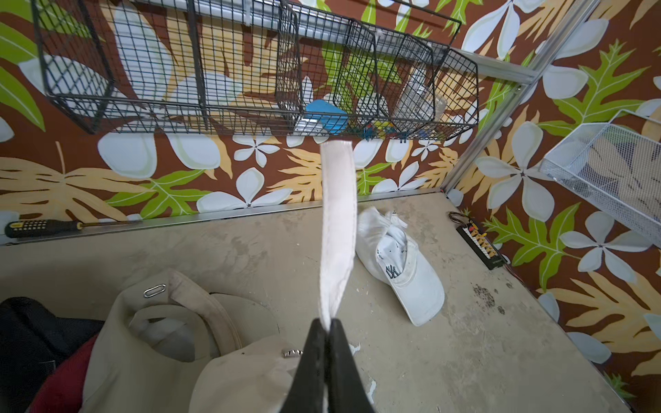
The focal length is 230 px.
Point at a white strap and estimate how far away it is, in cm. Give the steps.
Position in the image: (338, 169)
Opposite edges: (337, 309), (338, 140)
Span in pixels = sqrt((338 - 337)**2 + (309 - 140)**2) = 169 px
Real span ~ 7.0 cm
Depth = focal length * real span / span in pixels = 230 * 7.0 / 169 = 9.5 cm
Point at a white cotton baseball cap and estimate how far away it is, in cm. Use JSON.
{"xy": [393, 260], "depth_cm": 57.2}
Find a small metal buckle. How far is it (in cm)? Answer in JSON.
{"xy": [159, 288], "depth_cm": 30.4}
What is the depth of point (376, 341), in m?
0.44
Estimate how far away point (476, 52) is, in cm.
52.7
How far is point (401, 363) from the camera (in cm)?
42.8
